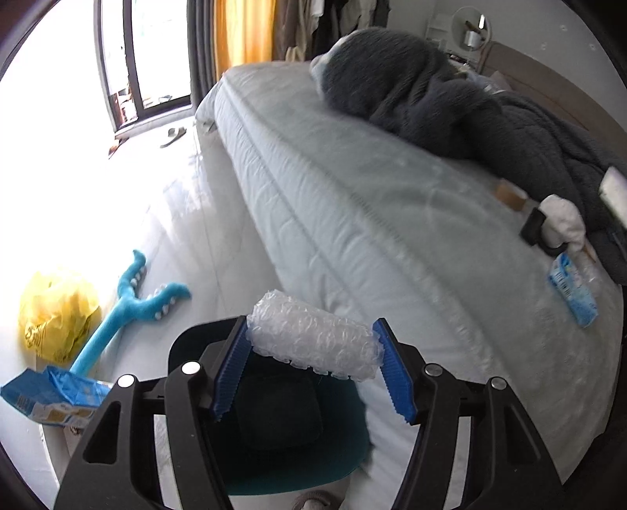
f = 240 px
1. Tell me the distance between the camera and point [351, 153]. I need it in cm. Roughly is fine.
~25 cm.
2. What's the camera's distance to point [107, 296]? I need it in cm. Roughly is fine.
~57 cm.
3. quick q: point [391, 126] under 60 cm from the cam? Answer yes or no.
Yes.
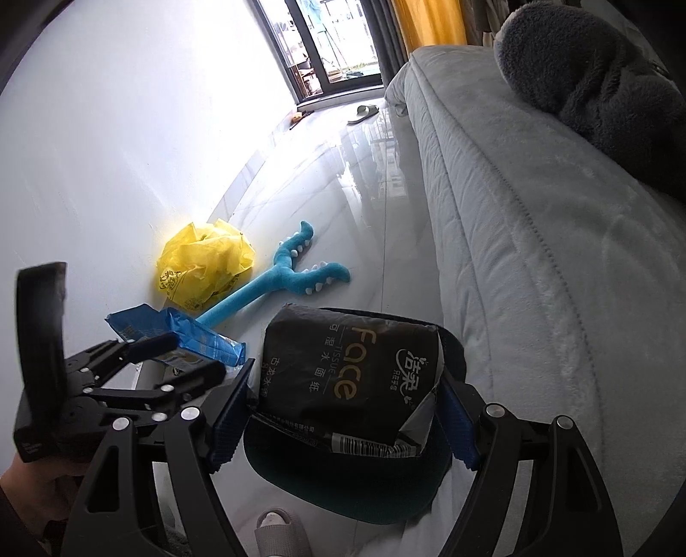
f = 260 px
4. Tell me the distance between the camera and point [466, 105]. I need it in cm. Roughly is fine.
~25 cm.
5. What's the camera's distance to point [556, 314]? I need it in cm. Roughly is fine.
~10 cm.
6. quick q: point [284, 146] under 100 cm from the cam? Answer yes or no.
No.
